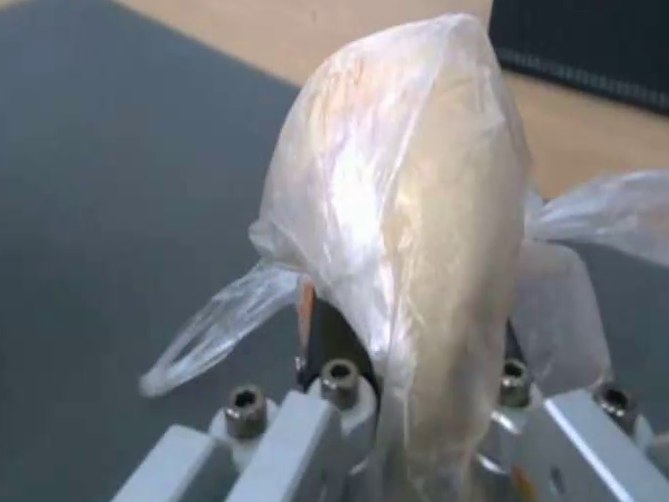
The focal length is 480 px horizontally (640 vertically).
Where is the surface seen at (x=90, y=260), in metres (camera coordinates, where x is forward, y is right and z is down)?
(0.195, -0.098, 0.003)

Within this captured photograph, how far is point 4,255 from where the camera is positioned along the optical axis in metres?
0.193

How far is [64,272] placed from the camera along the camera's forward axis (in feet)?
0.622

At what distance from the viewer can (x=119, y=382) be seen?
161 millimetres

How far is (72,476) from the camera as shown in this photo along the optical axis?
0.465 ft

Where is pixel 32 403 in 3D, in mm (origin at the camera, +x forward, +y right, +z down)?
(154, -96, 37)

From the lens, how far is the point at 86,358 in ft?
0.543

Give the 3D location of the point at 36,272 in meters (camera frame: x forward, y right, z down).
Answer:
(0.188, -0.115, 0.006)

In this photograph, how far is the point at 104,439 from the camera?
0.488ft

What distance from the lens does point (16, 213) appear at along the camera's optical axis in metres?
0.209

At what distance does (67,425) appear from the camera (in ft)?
0.494

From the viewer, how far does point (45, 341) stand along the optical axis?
0.552 feet
